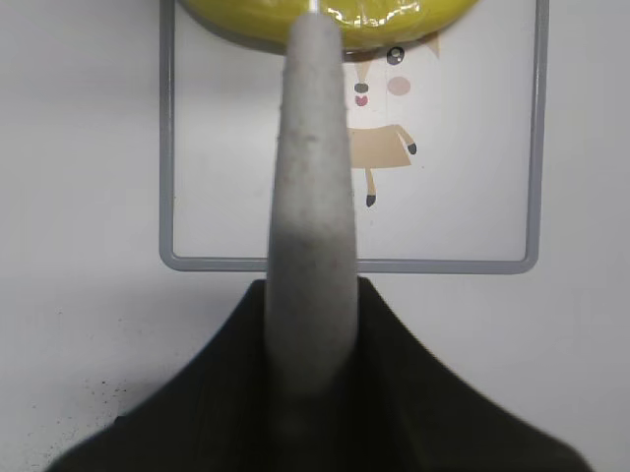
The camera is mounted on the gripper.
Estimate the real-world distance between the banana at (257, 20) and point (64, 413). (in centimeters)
25.0 centimetres
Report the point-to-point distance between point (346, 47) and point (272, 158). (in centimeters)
7.4 centimetres
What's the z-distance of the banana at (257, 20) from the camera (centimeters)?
25.2 centimetres
